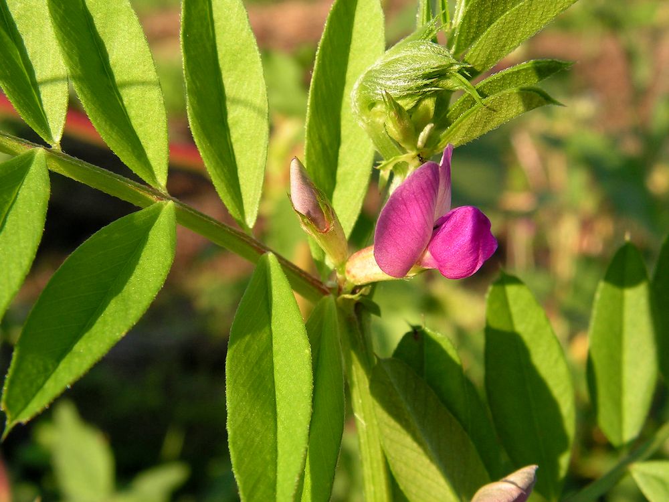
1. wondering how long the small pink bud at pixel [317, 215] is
0.012 m
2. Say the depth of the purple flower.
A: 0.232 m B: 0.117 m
B
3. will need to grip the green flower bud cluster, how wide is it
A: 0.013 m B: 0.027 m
A
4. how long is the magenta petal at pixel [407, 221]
0.012 m
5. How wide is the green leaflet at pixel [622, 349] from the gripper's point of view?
0.009 m
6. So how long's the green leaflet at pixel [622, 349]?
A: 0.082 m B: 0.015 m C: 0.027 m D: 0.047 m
C
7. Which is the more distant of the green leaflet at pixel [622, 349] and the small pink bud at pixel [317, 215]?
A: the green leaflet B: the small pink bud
A
